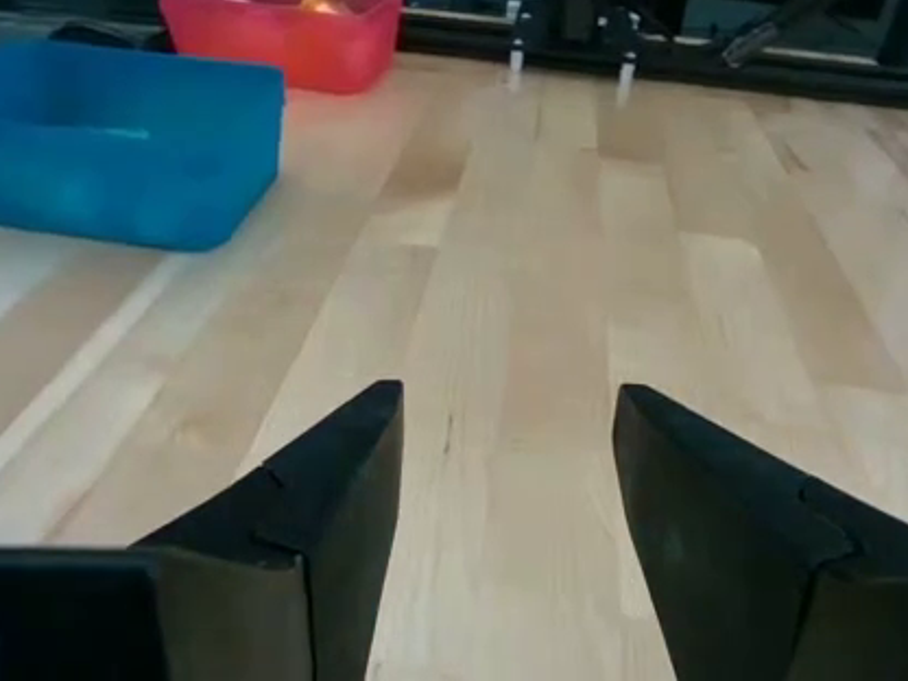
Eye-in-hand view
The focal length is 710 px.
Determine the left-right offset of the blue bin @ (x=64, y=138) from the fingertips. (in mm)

It's 200 mm left.

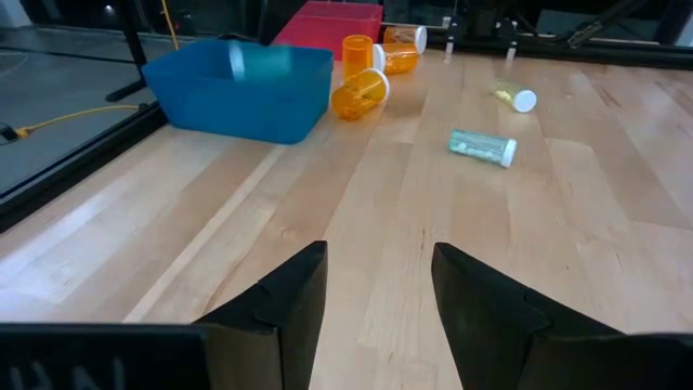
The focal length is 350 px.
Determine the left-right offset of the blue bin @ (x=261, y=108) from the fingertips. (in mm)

It's 100 mm left.

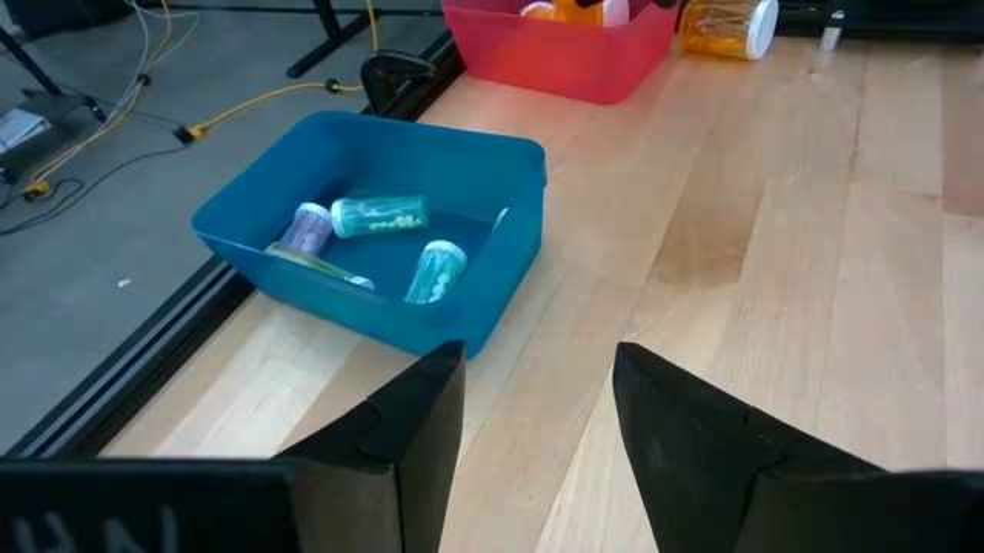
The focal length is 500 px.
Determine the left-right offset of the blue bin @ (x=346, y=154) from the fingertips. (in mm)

It's 121 mm left.

